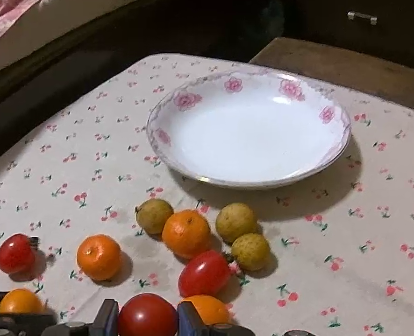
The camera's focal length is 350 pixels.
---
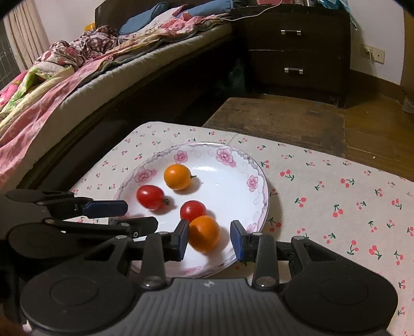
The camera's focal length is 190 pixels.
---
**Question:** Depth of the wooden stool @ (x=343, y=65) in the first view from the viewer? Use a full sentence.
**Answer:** Measured from the camera, the wooden stool @ (x=343, y=65) in the first view is 19.2 inches away.

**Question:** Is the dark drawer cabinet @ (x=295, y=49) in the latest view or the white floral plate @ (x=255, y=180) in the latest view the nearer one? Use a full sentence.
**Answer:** When the dark drawer cabinet @ (x=295, y=49) in the latest view and the white floral plate @ (x=255, y=180) in the latest view are compared by distance to the camera, the closer is the white floral plate.

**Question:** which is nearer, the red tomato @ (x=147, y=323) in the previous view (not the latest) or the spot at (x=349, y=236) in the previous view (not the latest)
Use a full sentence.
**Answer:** Comparing how far the red tomato @ (x=147, y=323) in the previous view (not the latest) and the spot at (x=349, y=236) in the previous view (not the latest) are from the camera, the nearer is the red tomato @ (x=147, y=323) in the previous view (not the latest).

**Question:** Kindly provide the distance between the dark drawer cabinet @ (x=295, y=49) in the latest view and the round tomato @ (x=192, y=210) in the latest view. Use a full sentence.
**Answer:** Going straight from the dark drawer cabinet @ (x=295, y=49) in the latest view to the round tomato @ (x=192, y=210) in the latest view covers 34.7 inches.

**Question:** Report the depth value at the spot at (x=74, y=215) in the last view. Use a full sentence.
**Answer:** Along the camera's viewing axis, the spot at (x=74, y=215) in the last view is 6.2 inches out.

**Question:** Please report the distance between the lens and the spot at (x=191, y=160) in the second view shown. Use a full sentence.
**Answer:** The distance from the camera to the spot at (x=191, y=160) in the second view shown is 10.6 inches.

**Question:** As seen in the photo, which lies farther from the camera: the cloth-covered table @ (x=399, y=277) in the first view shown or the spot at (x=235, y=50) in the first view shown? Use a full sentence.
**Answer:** Ranking the cloth-covered table @ (x=399, y=277) in the first view shown and the spot at (x=235, y=50) in the first view shown by depth, the farther comes out as the spot at (x=235, y=50) in the first view shown.

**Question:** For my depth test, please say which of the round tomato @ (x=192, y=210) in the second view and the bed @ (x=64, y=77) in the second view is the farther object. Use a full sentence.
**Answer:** Of the pair the round tomato @ (x=192, y=210) in the second view and the bed @ (x=64, y=77) in the second view, the one farther out is the bed.

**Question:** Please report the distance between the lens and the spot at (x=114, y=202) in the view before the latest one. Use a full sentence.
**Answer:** Seen from the camera, the spot at (x=114, y=202) in the view before the latest one lies at a depth of 11.7 inches.

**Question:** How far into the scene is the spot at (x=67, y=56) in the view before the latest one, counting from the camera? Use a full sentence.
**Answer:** The camera sees the spot at (x=67, y=56) in the view before the latest one at a depth of 18.0 inches.

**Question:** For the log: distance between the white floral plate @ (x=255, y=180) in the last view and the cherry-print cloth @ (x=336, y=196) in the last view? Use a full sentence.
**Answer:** In the real scene, the white floral plate @ (x=255, y=180) in the last view and the cherry-print cloth @ (x=336, y=196) in the last view are separated by 4.0 inches, point to point.

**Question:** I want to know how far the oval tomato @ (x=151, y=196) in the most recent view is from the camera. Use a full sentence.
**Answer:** Along the camera's viewing axis, the oval tomato @ (x=151, y=196) in the most recent view is 8.7 inches out.

